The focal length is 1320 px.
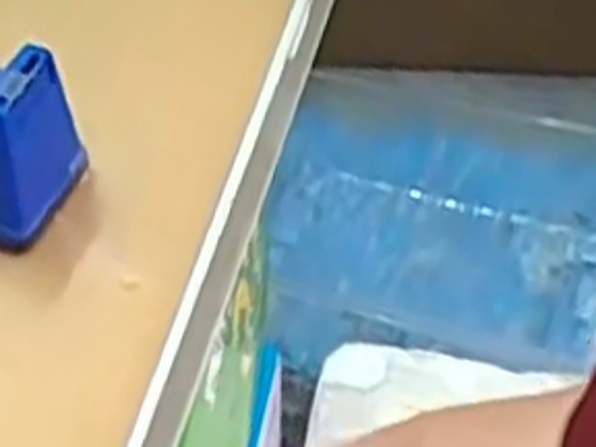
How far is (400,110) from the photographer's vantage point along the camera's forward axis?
1215mm

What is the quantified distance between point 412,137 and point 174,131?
0.526 meters

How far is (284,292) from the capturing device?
103.0 centimetres

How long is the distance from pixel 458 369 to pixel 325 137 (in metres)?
0.337

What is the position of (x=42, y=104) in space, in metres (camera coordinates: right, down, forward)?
(-0.099, -0.046, 0.503)

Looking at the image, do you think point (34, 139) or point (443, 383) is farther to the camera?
point (443, 383)

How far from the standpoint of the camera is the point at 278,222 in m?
1.208

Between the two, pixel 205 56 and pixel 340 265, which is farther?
pixel 340 265

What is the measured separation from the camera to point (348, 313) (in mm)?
1041

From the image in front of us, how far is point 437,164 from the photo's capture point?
1.238 meters

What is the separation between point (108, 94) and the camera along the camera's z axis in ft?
2.398

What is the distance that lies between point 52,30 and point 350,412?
0.357 meters

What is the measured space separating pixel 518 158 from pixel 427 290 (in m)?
0.156

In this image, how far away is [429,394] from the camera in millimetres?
929

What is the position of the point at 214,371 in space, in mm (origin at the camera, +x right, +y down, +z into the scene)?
(-37, 65, 581)

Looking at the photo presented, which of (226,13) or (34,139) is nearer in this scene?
(34,139)

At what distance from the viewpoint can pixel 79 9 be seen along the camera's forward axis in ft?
2.323

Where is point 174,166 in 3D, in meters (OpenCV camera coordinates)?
(-0.071, -0.033, 0.751)

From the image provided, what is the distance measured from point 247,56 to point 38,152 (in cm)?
21.0

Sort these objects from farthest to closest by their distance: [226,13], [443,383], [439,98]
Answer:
[439,98], [443,383], [226,13]

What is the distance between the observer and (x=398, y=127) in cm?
122.6

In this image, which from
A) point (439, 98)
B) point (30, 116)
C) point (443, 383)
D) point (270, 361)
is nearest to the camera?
point (30, 116)

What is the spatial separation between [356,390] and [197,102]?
0.297 m
